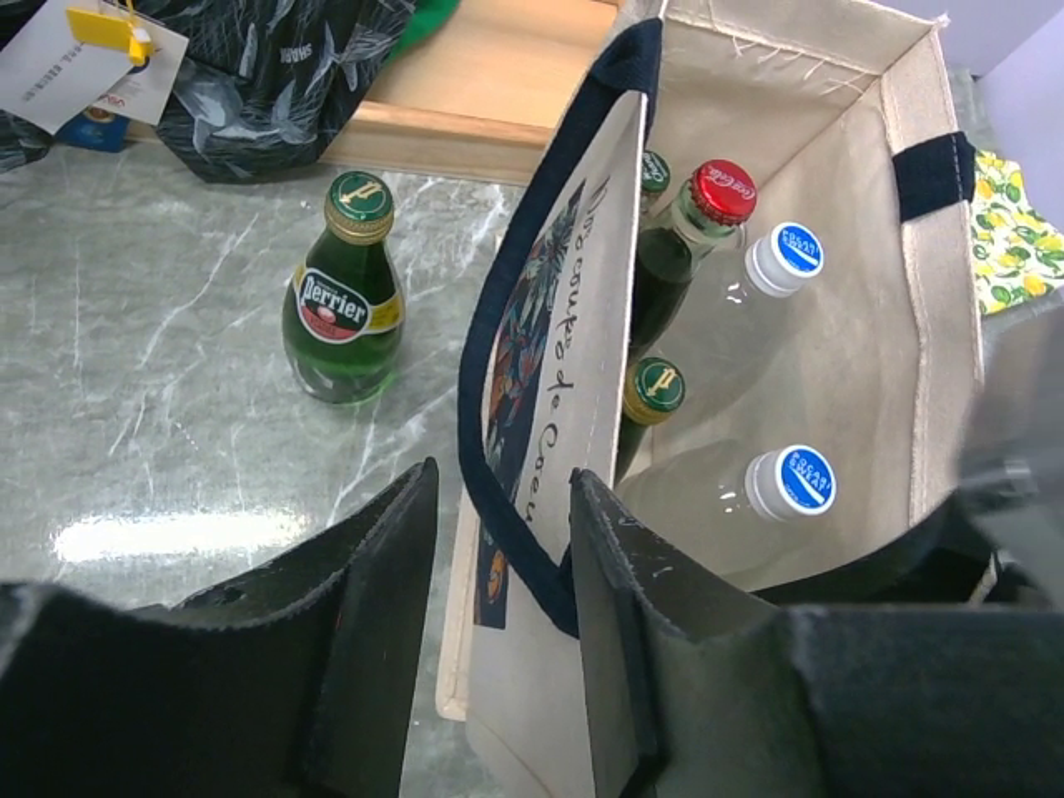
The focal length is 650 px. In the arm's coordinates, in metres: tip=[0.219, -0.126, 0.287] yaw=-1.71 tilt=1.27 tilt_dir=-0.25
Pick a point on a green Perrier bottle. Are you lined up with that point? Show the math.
Green Perrier bottle: pixel (341, 316)
Where the gripper would land if it went straight down: (370, 588)
Error right in the picture ~ -0.039 m
Error up in the picture ~ 0.116 m
Picture right, in the arm's axes = (cos(yaw), sin(yaw)) = (cos(-1.71), sin(-1.71)) = (-0.139, -0.990)
Picture up, in the arm's axes = (-sin(yaw), cos(yaw)) = (0.990, -0.139)
Move = error right * picture right + error up * picture up = -0.039 * (-0.139, -0.990) + 0.116 * (0.990, -0.139) = (0.120, 0.022) m
Goal = tip + move = (0.219, -0.126) + (0.120, 0.022) = (0.339, -0.104) m
Length of the move = sqrt(0.120**2 + 0.022**2) = 0.122 m
Lined up (within 0.02 m)? 0.122 >= 0.02, so no
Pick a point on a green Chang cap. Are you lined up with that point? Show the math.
Green Chang cap: pixel (359, 208)
Where the gripper would land if it went straight down: (370, 588)
Error right in the picture ~ -0.038 m
Error up in the picture ~ 0.130 m
Picture right, in the arm's axes = (cos(yaw), sin(yaw)) = (cos(-1.71), sin(-1.71)) = (-0.139, -0.990)
Picture up, in the arm's axes = (-sin(yaw), cos(yaw)) = (0.990, -0.139)
Move = error right * picture right + error up * picture up = -0.038 * (-0.139, -0.990) + 0.130 * (0.990, -0.139) = (0.134, 0.020) m
Goal = tip + move = (0.219, -0.126) + (0.134, 0.020) = (0.353, -0.106) m
Length of the move = sqrt(0.134**2 + 0.020**2) = 0.135 m
Lined up (within 0.02 m)? 0.135 >= 0.02, so no
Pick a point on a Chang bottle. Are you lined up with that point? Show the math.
Chang bottle: pixel (715, 200)
Where the gripper would land if it went straight down: (370, 588)
Error right in the picture ~ 0.089 m
Error up in the picture ~ 0.124 m
Picture right, in the arm's axes = (cos(yaw), sin(yaw)) = (cos(-1.71), sin(-1.71)) = (-0.139, -0.990)
Picture up, in the arm's axes = (-sin(yaw), cos(yaw)) = (0.990, -0.139)
Move = error right * picture right + error up * picture up = 0.089 * (-0.139, -0.990) + 0.124 * (0.990, -0.139) = (0.110, -0.105) m
Goal = tip + move = (0.219, -0.126) + (0.110, -0.105) = (0.329, -0.231) m
Length of the move = sqrt(0.110**2 + (-0.105)**2) = 0.152 m
Lined up (within 0.02 m)? 0.152 >= 0.02, so no
